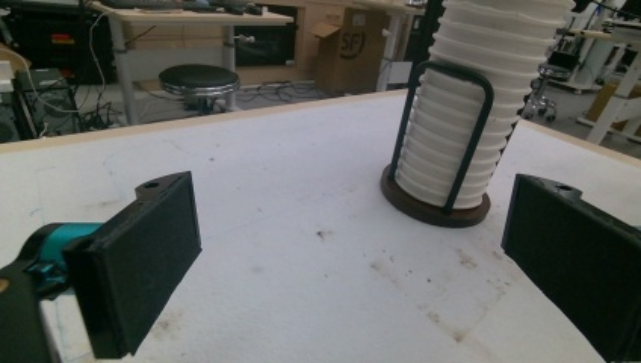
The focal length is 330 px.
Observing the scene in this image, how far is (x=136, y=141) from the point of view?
0.365m

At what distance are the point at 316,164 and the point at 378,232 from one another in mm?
122

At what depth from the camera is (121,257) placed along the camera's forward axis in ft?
0.200

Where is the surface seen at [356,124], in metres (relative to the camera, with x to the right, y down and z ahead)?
(0.052, -0.084, 0.487)

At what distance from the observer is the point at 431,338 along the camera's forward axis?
0.197 meters

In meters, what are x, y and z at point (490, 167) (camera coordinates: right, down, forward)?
(0.147, -0.013, 0.284)

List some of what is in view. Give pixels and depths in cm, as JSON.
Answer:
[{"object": "cardboard box", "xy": [343, 52], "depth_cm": 256.7}]

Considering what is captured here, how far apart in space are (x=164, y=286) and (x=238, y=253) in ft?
0.548

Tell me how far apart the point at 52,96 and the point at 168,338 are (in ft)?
5.170

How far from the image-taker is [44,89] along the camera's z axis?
1.291 m

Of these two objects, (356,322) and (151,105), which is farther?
(151,105)

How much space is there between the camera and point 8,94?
1.147 meters

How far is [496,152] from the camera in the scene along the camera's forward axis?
276mm

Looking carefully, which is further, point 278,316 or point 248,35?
point 248,35

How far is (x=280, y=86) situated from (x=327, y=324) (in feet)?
9.203

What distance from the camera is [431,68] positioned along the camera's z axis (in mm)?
261

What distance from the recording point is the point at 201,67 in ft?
4.892

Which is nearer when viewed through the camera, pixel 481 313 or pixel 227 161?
pixel 481 313
